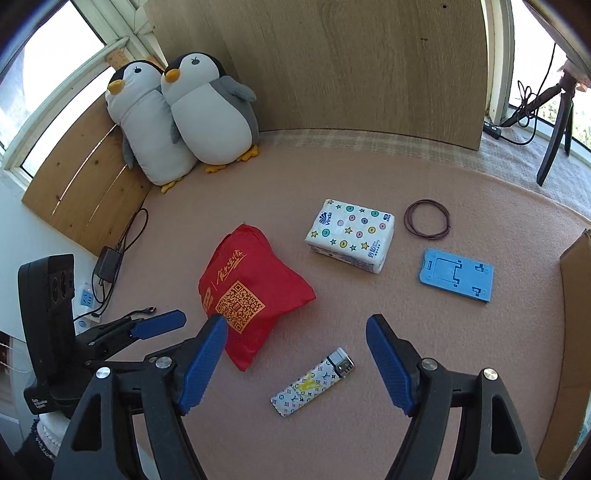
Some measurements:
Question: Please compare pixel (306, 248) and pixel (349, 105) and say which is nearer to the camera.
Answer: pixel (306, 248)

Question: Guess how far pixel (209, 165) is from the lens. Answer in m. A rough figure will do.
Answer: 0.39

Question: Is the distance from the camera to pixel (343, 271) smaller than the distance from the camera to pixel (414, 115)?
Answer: Yes

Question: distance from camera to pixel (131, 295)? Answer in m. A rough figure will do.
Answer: 0.32

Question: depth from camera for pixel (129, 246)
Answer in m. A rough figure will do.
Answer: 0.37

